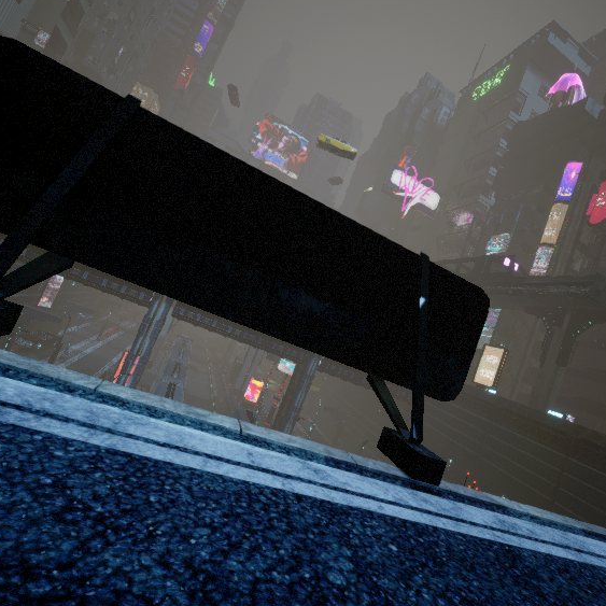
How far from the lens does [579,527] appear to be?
4475mm

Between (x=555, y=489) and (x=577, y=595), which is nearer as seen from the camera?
(x=577, y=595)

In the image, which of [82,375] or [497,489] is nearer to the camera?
[82,375]

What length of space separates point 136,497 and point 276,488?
0.96 m

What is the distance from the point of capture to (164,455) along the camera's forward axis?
224 centimetres

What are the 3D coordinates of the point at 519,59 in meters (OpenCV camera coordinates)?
(44.31, -49.81, 68.44)

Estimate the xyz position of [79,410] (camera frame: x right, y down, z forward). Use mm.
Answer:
(-1518, 729, 2395)

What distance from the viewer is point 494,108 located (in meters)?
71.0

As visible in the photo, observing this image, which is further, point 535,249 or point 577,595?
point 535,249

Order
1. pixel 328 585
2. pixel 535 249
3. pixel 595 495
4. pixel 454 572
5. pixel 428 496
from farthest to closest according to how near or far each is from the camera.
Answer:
pixel 535 249
pixel 595 495
pixel 428 496
pixel 454 572
pixel 328 585

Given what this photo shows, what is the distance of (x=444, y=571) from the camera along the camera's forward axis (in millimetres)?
2175

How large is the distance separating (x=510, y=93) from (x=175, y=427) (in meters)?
87.9

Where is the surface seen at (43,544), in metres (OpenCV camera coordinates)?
(-0.95, 0.88, 1.30)

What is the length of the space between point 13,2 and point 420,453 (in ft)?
225

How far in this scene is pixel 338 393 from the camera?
52.0 metres

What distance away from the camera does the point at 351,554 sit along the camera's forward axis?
1.97m

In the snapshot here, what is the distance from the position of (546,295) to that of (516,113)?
56900 mm

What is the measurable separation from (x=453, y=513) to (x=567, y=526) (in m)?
2.50

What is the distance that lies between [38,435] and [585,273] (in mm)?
47146

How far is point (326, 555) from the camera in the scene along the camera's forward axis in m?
1.87

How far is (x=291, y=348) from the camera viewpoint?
101ft

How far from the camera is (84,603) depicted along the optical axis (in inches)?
45.1

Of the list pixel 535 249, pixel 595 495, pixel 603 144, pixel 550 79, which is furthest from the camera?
pixel 550 79
